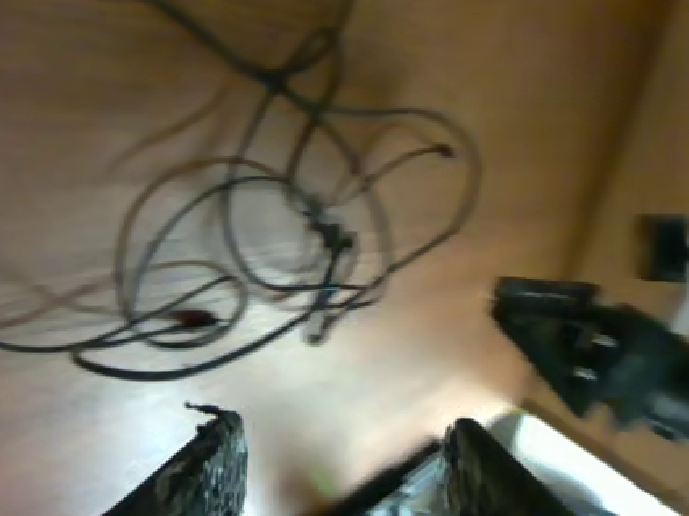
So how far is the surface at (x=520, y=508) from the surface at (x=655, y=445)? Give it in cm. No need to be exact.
~92 cm.
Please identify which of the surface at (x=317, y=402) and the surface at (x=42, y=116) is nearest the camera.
The surface at (x=42, y=116).
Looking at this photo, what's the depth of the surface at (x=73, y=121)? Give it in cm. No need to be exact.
~24 cm.
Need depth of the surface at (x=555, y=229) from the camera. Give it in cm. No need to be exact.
~73 cm.
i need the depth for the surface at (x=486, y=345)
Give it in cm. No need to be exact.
~71 cm.
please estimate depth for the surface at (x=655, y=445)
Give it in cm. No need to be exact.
~81 cm.
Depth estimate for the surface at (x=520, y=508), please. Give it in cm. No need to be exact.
~6 cm.
